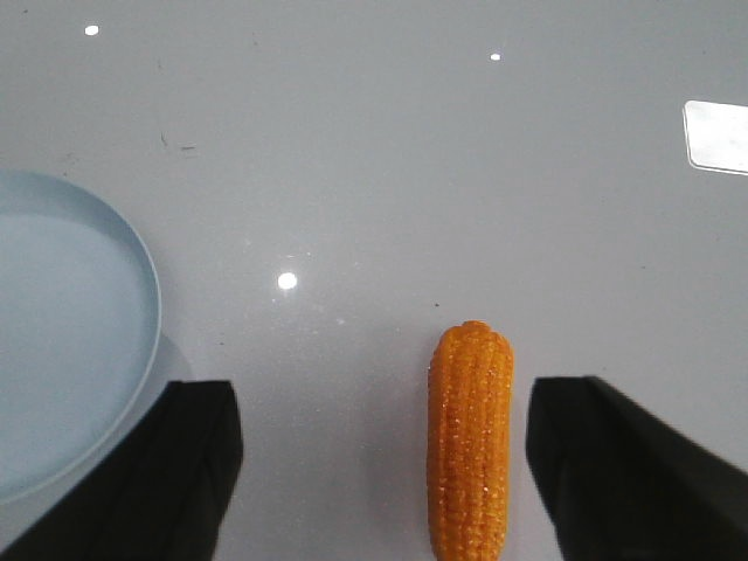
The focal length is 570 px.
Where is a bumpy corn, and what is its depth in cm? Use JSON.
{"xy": [469, 437], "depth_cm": 28.9}
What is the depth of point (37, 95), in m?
0.494
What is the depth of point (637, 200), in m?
0.428
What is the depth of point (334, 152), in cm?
45.7
